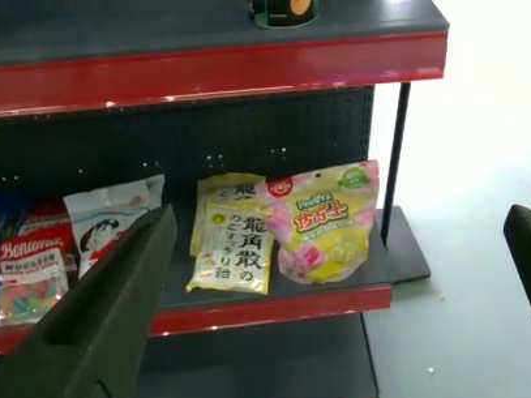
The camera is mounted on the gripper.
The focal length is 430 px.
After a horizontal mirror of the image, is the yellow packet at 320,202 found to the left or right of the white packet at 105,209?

left

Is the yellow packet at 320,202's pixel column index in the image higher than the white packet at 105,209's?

yes

